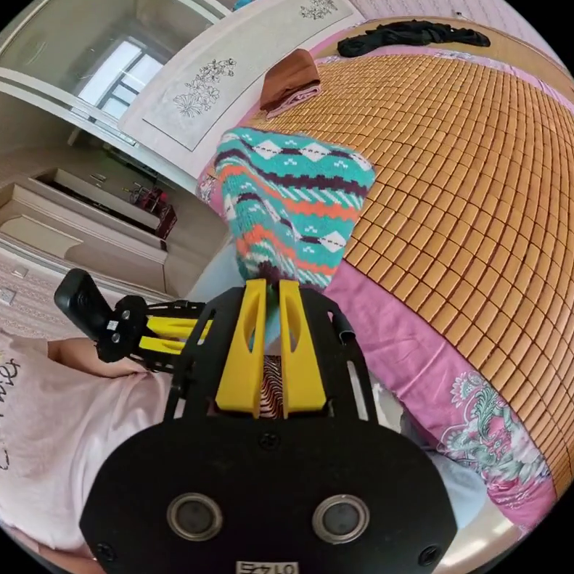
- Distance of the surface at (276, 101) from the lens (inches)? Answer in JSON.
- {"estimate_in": 23.3}
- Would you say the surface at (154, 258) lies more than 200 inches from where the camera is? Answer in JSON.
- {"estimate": false}
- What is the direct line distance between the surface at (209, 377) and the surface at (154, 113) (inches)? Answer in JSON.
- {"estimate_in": 48.3}
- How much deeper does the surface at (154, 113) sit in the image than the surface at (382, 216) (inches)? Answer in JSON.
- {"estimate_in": 13.1}
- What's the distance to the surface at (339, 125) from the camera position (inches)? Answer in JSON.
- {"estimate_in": 17.0}
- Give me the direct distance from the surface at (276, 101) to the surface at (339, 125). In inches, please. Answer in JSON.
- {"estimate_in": 14.6}
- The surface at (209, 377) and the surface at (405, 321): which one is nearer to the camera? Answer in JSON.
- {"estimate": "surface at (209, 377)"}
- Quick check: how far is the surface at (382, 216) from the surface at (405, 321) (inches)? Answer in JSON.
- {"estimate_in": 6.9}
